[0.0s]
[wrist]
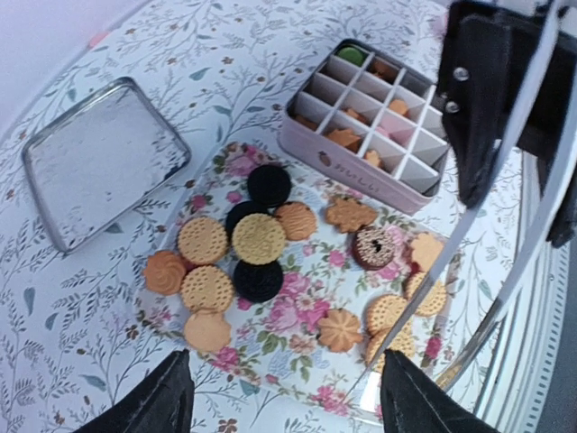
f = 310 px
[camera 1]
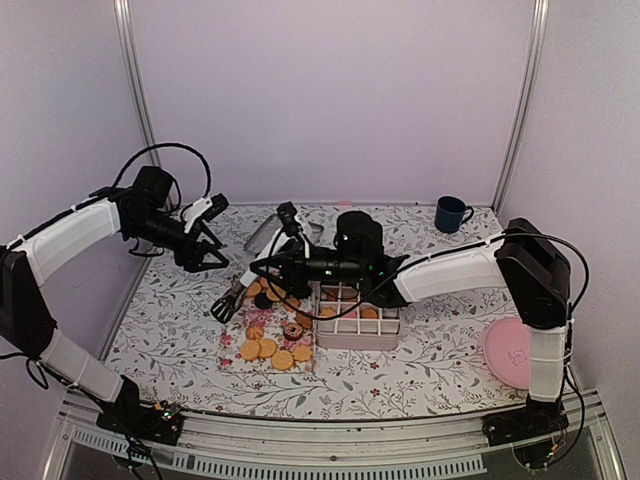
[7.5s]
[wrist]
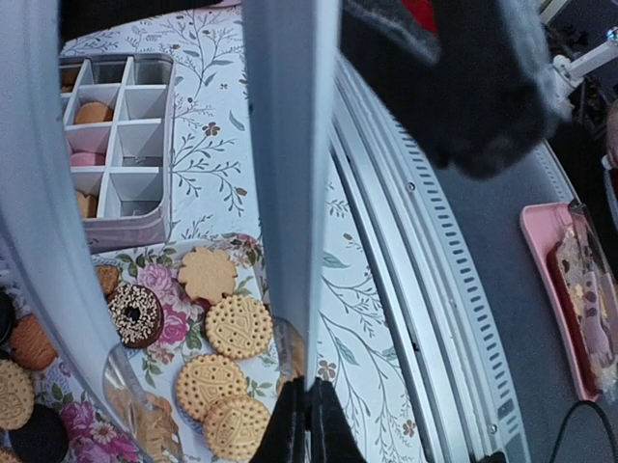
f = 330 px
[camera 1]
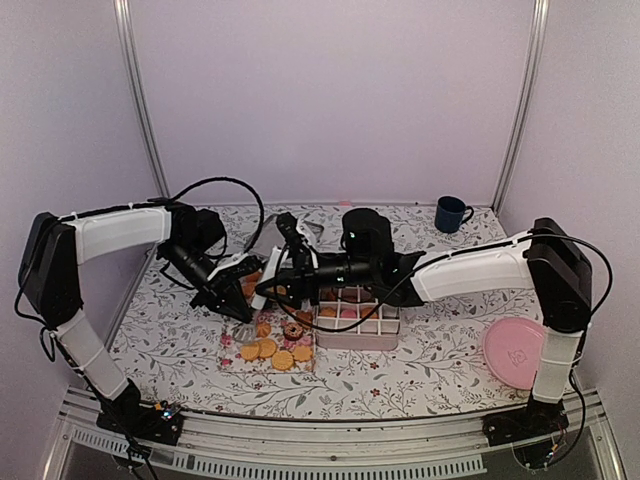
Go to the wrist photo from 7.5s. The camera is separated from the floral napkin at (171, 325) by 216 mm.
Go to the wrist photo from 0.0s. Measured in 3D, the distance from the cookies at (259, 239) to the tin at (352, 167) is 117 mm.
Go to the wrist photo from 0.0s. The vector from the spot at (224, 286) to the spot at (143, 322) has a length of 83 mm.
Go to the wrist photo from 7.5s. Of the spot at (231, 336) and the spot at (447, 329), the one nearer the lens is the spot at (231, 336).
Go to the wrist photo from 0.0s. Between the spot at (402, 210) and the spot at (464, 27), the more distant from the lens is the spot at (402, 210).
